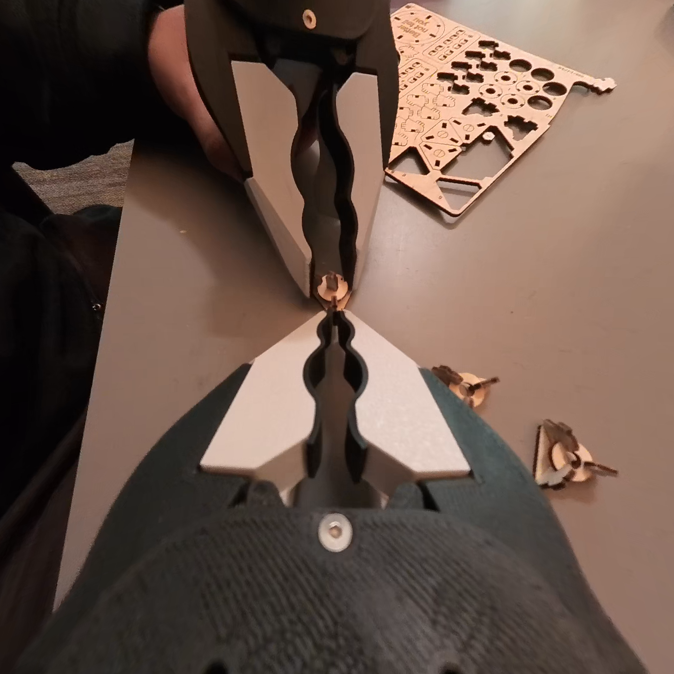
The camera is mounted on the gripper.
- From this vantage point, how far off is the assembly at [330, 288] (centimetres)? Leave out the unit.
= 16.5
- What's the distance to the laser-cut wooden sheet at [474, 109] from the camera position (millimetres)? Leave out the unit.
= 223
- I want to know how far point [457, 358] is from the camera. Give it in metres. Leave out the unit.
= 0.158
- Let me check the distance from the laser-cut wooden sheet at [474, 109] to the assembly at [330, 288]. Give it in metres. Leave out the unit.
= 0.196
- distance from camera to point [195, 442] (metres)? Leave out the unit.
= 0.070
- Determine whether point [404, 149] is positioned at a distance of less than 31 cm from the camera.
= yes
